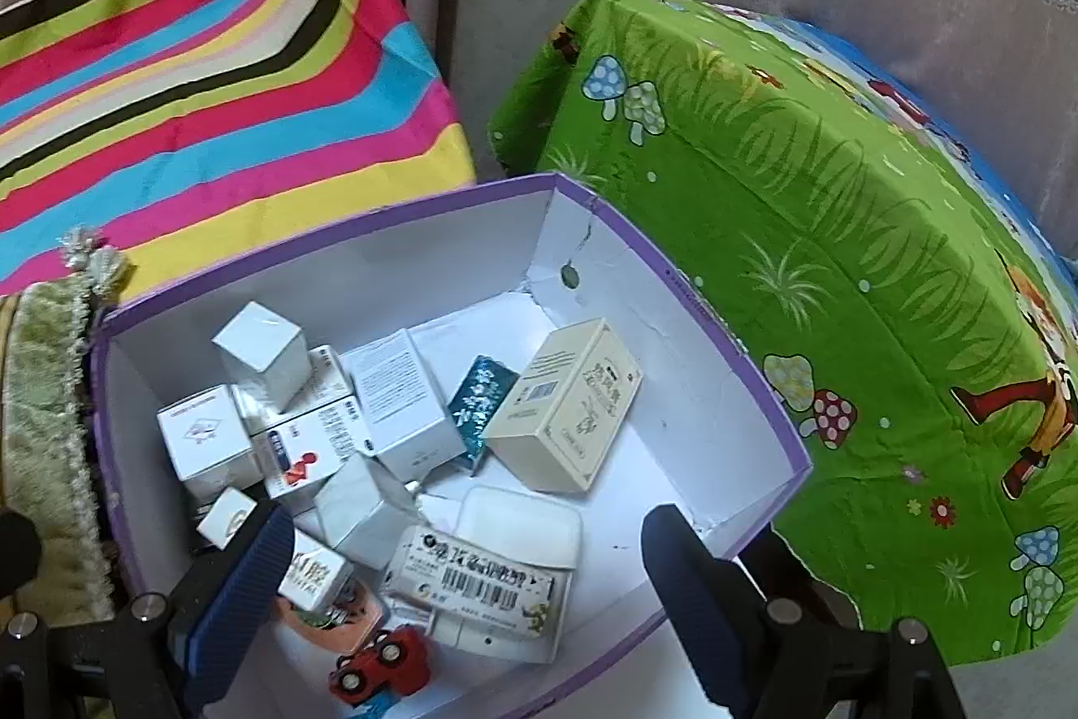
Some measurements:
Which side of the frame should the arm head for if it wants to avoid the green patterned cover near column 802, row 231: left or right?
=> left
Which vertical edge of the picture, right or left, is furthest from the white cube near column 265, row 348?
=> right
